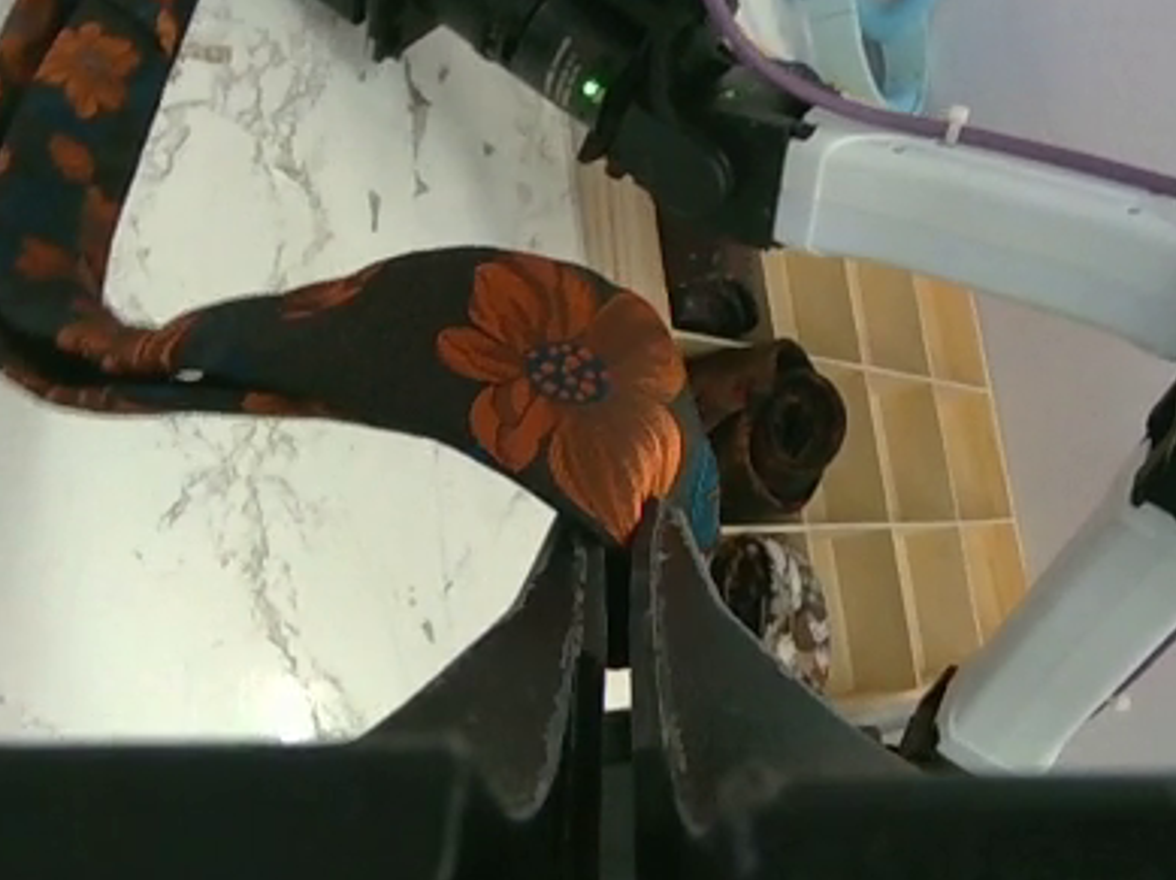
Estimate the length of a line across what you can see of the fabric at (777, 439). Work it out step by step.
Real size ≈ 9.4 cm
Opposite edges: (757, 347), (794, 512)
Apparent size = sqrt((794 - 757)^2 + (512 - 347)^2) = 169 px
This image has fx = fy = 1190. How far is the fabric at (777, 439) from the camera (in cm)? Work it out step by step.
Distance from the camera = focal length * real size / apparent size = 1190 * 9.4 / 169 = 66.2 cm
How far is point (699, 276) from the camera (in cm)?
65.5
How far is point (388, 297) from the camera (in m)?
0.159
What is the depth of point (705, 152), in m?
0.483
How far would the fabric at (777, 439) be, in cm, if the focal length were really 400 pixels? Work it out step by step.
Distance from the camera = focal length * real size / apparent size = 400 * 9.4 / 169 = 22.2 cm
